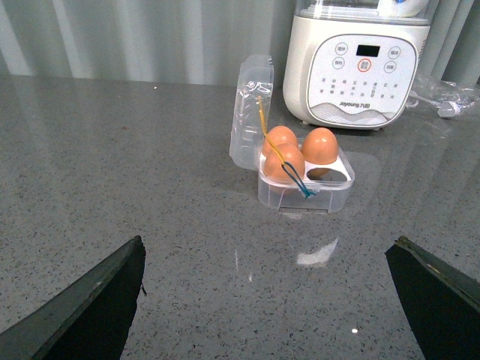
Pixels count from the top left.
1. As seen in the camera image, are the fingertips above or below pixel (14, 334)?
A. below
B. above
B
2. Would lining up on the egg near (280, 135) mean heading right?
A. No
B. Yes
B
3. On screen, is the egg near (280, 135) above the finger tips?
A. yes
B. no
A
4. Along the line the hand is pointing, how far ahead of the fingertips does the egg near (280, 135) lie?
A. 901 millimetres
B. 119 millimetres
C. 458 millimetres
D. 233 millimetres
D
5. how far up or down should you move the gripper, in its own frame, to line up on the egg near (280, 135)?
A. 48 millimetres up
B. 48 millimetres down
B
